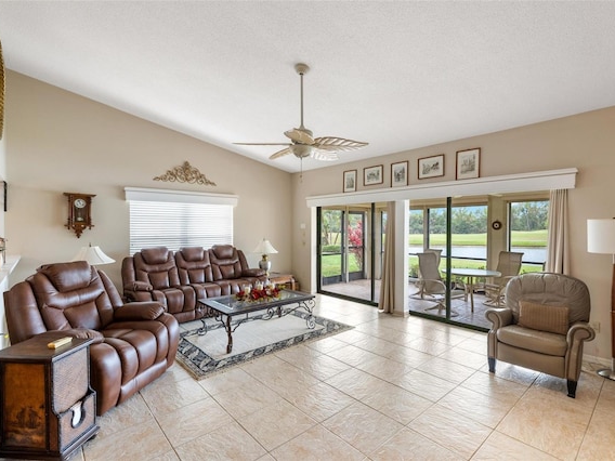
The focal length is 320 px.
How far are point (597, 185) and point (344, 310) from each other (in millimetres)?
3809

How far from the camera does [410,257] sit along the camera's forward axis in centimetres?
543

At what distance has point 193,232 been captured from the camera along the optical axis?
19.5 feet

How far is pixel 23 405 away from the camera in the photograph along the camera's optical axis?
6.46 feet

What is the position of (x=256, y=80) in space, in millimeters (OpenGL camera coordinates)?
(-561, 1650, -3511)

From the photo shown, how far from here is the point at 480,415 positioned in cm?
246

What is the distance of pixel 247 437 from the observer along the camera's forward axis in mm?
2246

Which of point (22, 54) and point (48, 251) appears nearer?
point (22, 54)

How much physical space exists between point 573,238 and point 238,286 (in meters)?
4.58

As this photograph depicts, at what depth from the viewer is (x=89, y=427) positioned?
221 centimetres

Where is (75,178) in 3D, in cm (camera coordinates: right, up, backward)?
(-340, 77, -475)

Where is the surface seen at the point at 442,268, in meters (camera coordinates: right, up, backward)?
(2.15, -0.61, -4.99)

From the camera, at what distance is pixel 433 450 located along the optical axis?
2.08 metres

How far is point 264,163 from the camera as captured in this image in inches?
270

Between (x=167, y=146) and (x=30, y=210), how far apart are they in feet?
6.95

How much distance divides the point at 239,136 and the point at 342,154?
179 centimetres

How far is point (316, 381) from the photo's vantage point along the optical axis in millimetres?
3014

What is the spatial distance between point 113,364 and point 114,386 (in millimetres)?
175

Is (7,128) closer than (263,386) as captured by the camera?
No

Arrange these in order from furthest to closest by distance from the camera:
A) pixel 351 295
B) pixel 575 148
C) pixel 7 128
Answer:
pixel 351 295, pixel 7 128, pixel 575 148

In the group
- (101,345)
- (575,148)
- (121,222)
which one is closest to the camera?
(101,345)

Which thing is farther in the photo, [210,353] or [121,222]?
[121,222]

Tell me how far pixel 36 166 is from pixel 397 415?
5.38 metres
